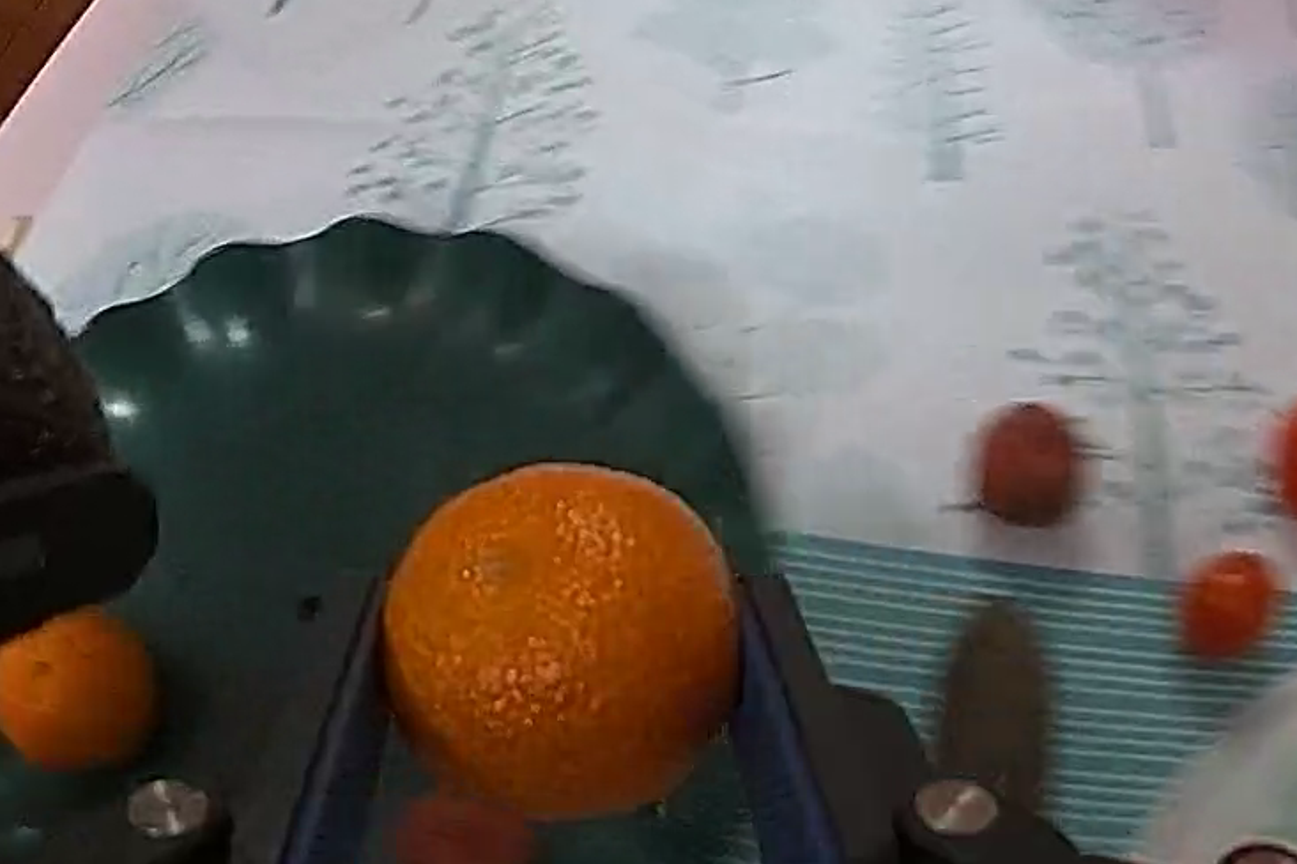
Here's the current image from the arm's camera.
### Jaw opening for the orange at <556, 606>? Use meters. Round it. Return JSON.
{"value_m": 0.04}

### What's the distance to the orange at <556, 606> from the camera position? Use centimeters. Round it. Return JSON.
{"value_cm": 10}

